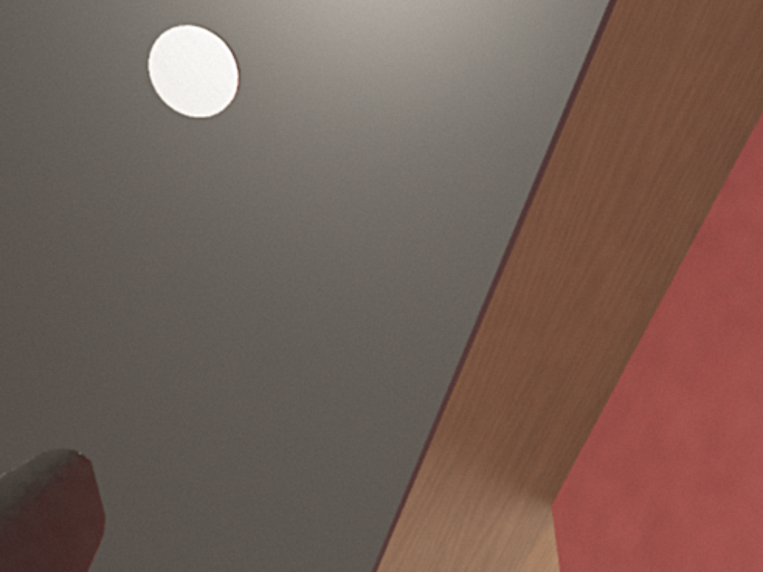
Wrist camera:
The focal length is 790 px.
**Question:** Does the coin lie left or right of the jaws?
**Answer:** Left.

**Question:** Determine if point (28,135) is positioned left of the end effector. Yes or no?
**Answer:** Yes.

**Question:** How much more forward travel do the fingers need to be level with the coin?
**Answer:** Roughly 10.2 centimetres.

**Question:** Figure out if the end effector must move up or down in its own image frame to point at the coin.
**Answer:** Up.

